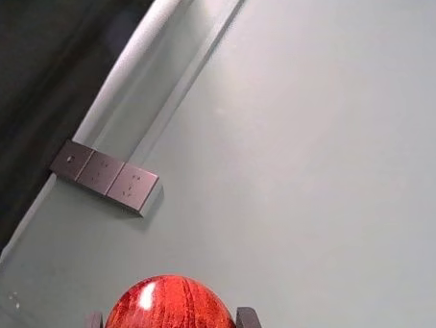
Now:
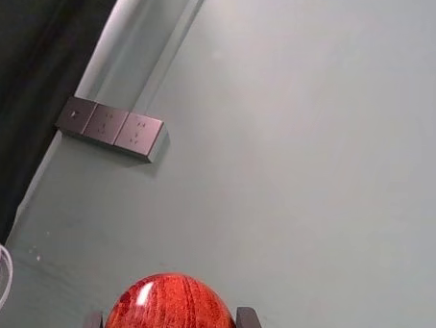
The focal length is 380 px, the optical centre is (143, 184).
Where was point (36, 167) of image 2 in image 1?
[26, 210]
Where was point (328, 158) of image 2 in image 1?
[326, 233]
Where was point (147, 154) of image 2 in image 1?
[139, 209]
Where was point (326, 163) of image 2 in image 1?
[322, 238]
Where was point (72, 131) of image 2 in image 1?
[66, 176]
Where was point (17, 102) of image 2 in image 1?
[13, 143]
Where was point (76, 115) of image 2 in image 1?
[72, 160]
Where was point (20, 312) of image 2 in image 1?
out of view
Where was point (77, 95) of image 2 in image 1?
[75, 140]
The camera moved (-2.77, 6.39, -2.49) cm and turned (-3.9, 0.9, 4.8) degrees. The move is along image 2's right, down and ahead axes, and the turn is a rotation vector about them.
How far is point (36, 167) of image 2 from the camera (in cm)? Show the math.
Match in image 1: (26, 210)
Lens distortion: small
With the camera's turn undone = (26, 210) rotated by (3.9, -0.9, -4.8) degrees = (21, 194)
Disparity in y = 194 - 167 = 27 px
Pixels from centre = 194 - 184 = 10 px
Depth = (focal length * move down - pixels from centre * move ahead) / disparity = (380 * 6.39 - 10 * (-2.49)) / 27 = (2428.2 - (-24.9)) / 27 = 2453.1 / 27 = 90.9 cm
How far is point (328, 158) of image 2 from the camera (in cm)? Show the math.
Match in image 1: (326, 233)
Lens distortion: small
With the camera's turn undone = (326, 233) rotated by (3.9, -0.9, -4.8) degrees = (320, 192)
Disparity in y = 192 - 158 = 34 px
Pixels from centre = 192 - 184 = 8 px
Depth = (focal length * move down - pixels from centre * move ahead) / disparity = (380 * 6.39 - 8 * (-2.49)) / 34 = (2428.2 - (-19.92)) / 34 = 2448.12 / 34 = 72.0 cm
